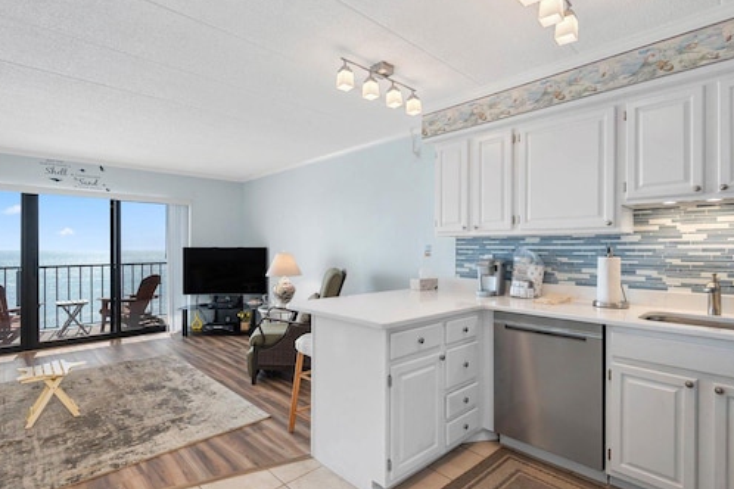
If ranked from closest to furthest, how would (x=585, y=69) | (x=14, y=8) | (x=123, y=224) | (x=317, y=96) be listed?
(x=14, y=8) < (x=585, y=69) < (x=317, y=96) < (x=123, y=224)

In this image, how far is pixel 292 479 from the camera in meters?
2.15

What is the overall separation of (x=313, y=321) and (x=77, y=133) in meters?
3.35

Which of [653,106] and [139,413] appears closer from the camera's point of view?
[653,106]

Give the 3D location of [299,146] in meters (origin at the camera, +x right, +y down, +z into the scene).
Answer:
(-0.76, -1.11, 4.40)

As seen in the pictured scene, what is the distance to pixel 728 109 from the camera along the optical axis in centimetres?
187

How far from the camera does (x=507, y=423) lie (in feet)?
7.88

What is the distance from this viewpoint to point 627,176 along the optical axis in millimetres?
2189

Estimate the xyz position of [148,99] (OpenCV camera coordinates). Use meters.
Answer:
(-1.69, -1.12, 2.99)

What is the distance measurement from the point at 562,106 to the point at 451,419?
2.01m

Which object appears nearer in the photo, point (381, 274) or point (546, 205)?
point (546, 205)

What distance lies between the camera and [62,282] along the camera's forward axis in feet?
17.7

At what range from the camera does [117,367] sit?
417 centimetres

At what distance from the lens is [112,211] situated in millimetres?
5438

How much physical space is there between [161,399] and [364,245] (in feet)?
7.82

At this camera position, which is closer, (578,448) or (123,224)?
(578,448)

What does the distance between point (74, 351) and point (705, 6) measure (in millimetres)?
6589

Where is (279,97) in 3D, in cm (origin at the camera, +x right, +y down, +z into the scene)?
(-67, -113, 299)

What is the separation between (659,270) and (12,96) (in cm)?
462

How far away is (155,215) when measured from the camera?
590 centimetres

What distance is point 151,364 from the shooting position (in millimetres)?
4274

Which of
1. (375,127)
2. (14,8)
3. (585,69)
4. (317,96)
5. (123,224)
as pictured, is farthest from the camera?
(123,224)

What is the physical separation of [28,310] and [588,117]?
6.32 meters
